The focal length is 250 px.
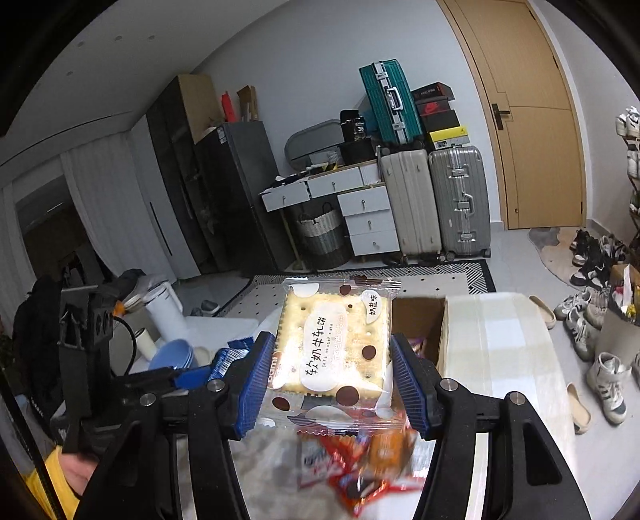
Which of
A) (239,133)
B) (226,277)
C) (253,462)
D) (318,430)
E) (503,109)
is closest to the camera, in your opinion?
(318,430)

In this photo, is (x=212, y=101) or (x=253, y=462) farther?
(x=212, y=101)

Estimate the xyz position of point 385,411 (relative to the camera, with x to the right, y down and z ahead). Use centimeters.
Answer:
(2.6, 6.4, 10.3)

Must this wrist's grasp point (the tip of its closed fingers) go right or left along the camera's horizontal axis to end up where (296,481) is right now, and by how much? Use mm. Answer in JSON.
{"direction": "left", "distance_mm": 54}

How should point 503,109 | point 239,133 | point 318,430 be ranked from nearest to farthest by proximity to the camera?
point 318,430
point 503,109
point 239,133

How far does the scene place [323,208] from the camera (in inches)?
82.21

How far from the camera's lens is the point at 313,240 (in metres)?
2.121

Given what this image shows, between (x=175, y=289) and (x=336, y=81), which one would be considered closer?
(x=336, y=81)

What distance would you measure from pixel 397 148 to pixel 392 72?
624 millimetres

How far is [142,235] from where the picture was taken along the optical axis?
2901mm

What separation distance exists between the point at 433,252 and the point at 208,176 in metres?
2.283

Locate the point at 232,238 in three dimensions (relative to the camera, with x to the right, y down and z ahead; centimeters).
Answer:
(-108.1, -41.8, 250.2)

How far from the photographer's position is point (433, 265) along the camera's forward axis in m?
1.756

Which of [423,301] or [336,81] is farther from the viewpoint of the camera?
[336,81]

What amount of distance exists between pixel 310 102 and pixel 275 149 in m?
0.658

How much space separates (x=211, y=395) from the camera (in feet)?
0.219

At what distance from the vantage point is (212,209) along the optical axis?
8.084ft

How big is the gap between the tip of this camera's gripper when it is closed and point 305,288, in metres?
0.034

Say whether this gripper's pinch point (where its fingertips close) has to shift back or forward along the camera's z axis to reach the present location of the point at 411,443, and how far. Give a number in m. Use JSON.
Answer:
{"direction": "forward", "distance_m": 0.137}

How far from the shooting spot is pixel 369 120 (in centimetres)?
160.6

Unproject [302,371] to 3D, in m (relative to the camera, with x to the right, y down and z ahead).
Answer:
(-0.014, 0.044, 0.109)

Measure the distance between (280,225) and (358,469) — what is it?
2.341 metres

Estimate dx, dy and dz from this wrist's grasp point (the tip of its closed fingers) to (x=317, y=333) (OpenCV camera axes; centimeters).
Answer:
(-0.8, -0.8, -0.9)

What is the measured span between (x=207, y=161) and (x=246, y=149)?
0.451 metres

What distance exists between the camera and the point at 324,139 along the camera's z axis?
201.9 centimetres

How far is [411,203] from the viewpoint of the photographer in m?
1.641

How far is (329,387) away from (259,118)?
2907 mm
